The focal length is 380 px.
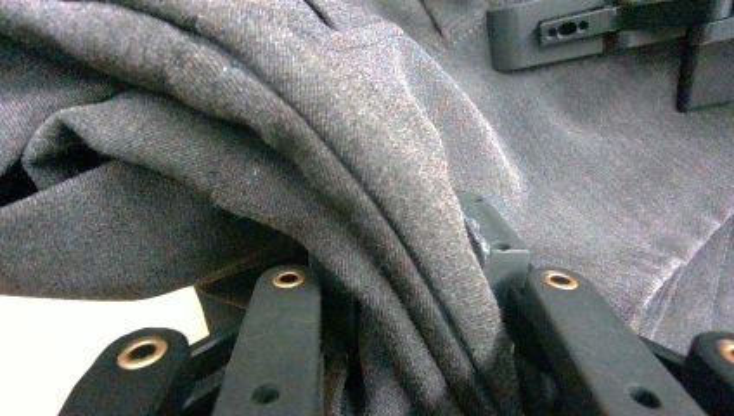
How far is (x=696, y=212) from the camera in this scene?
113mm

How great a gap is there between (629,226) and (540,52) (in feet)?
0.206

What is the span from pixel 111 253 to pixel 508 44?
13.1cm

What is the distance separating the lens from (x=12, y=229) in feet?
0.232

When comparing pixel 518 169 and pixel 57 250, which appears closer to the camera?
pixel 57 250

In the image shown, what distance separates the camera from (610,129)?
5.13 inches

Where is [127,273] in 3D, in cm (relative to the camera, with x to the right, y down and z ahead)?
(-5.2, 1.4, 8.1)

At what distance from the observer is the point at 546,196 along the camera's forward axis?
0.120 m

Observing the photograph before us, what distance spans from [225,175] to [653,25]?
0.141 metres

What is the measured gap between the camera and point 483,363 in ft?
0.244

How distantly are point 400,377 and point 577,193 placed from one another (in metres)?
0.086

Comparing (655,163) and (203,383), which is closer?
(203,383)

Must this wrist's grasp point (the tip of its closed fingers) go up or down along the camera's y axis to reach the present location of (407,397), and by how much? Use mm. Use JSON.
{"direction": "down", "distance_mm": 30}

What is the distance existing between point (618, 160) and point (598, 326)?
0.286ft

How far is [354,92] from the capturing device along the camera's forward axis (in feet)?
0.248

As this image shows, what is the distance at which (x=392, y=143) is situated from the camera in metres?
0.074

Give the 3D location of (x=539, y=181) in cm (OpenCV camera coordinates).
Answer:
(5.7, -0.9, 12.4)

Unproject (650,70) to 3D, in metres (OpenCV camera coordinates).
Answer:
(0.096, -0.047, 0.126)

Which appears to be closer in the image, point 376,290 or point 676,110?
point 376,290

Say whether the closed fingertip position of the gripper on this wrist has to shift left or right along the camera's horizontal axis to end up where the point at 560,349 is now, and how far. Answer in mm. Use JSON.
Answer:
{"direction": "right", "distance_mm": 21}

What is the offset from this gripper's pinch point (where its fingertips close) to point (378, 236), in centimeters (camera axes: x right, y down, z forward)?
(-0.7, -0.2, -3.9)

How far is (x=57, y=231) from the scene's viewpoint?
0.247 ft

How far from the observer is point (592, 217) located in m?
0.116

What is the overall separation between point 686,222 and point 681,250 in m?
0.011

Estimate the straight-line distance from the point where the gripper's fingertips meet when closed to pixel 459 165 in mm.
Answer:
27
